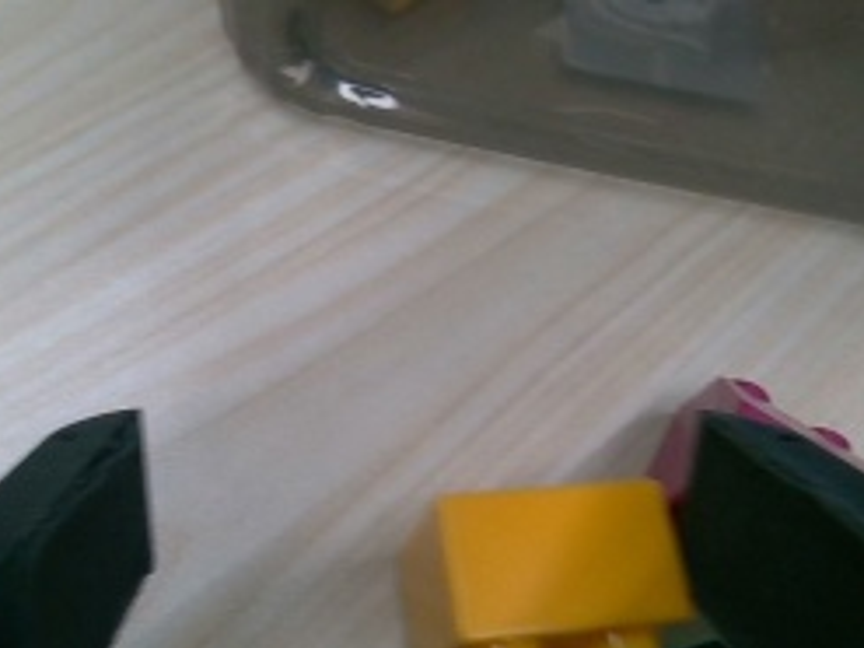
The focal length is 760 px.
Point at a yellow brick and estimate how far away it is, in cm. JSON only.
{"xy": [550, 569], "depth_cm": 9.8}
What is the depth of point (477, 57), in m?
0.176
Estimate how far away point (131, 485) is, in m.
0.087
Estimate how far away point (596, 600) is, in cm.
9.8
